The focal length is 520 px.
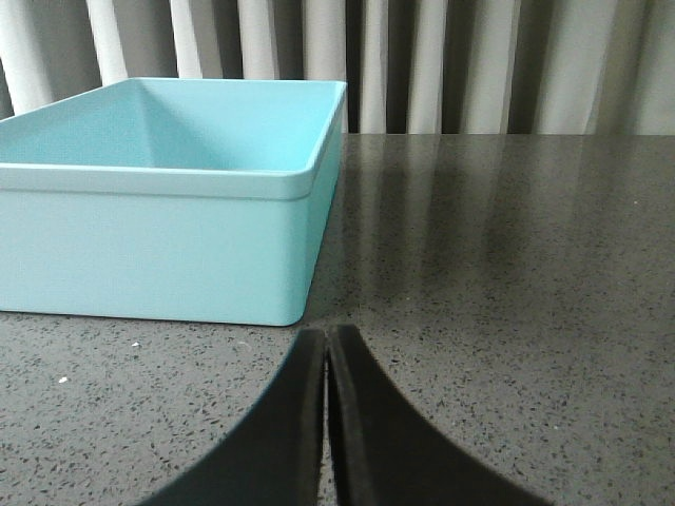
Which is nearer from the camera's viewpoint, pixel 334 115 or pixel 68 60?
pixel 334 115

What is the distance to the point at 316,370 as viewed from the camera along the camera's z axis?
93 millimetres

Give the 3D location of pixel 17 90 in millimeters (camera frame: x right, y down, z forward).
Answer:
(-460, -200, 747)

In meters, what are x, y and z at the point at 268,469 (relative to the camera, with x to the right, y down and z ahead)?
(-0.009, 0.030, 0.065)

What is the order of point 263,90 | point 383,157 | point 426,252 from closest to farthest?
point 426,252
point 263,90
point 383,157

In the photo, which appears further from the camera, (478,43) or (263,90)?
(478,43)

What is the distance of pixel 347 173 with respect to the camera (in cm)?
58.7

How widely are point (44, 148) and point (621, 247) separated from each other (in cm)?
47.9

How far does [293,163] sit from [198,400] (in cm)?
35.3

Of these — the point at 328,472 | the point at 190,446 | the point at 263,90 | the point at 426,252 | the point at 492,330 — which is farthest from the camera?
the point at 263,90

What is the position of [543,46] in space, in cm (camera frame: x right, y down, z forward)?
(27.8, -24.8, 70.6)

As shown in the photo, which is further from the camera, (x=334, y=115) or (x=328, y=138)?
(x=334, y=115)

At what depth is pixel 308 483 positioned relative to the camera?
66mm

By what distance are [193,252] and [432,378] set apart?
0.146m

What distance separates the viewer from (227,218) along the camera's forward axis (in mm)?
274

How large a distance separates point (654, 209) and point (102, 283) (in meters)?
0.459

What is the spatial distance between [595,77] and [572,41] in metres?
0.058

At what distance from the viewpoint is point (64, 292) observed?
1.040 feet

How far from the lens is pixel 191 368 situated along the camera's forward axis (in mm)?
286

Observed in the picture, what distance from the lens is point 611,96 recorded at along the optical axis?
0.728 meters

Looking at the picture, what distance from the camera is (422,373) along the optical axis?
28.0cm

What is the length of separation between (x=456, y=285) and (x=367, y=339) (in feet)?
0.293

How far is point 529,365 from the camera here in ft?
0.939
